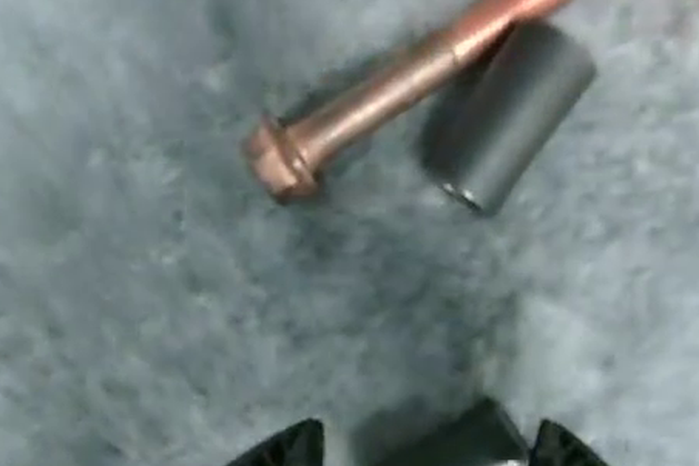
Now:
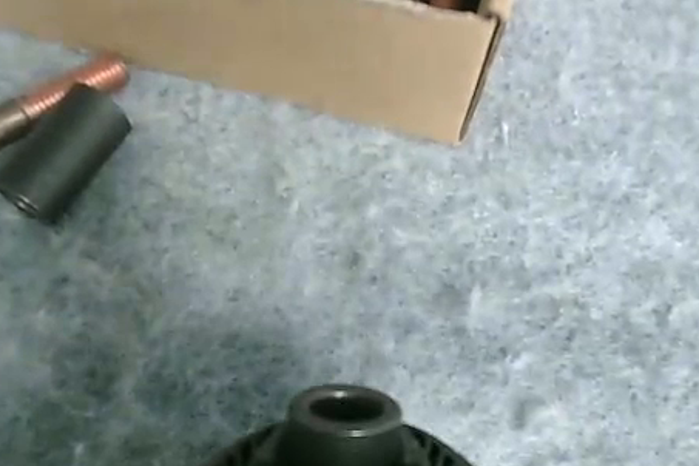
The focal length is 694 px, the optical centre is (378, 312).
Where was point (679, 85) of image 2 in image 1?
out of view
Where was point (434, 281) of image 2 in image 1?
out of view
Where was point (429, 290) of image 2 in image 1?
out of view
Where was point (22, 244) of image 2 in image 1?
[446, 240]
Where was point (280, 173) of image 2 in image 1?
out of view
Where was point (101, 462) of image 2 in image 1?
out of view
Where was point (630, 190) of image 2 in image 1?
out of view
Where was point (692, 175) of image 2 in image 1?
out of view
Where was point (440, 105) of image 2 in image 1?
out of view
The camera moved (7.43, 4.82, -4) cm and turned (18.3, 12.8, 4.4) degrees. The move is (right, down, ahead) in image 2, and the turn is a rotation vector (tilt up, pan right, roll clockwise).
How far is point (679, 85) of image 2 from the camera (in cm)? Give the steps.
Match in image 1: out of view, so can't triangulate
Depth by eye ≈ 21.0 cm
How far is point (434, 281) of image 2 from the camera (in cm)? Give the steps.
Match in image 1: out of view, so can't triangulate
Depth by eye ≈ 18.3 cm
